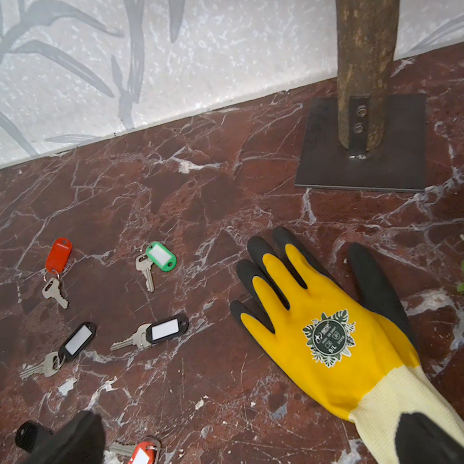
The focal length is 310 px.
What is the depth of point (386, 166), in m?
0.361
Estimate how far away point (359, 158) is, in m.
0.375
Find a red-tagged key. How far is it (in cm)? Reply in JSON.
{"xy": [58, 257], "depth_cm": 41.5}
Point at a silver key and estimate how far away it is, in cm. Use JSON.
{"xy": [52, 288], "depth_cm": 40.5}
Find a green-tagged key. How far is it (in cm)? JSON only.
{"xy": [159, 253], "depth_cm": 38.6}
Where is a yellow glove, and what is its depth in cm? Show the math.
Position in the image: (348, 355)
Edge pixels: (318, 402), (407, 321)
Size in the image = √((407 - 318)² + (402 - 321)²) = 120 px
Actual size ≈ 9.9 cm
Depth = focal length × actual size / size in the image = 310 × 9.9 / 120 = 25.6 cm
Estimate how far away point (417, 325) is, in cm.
28.1
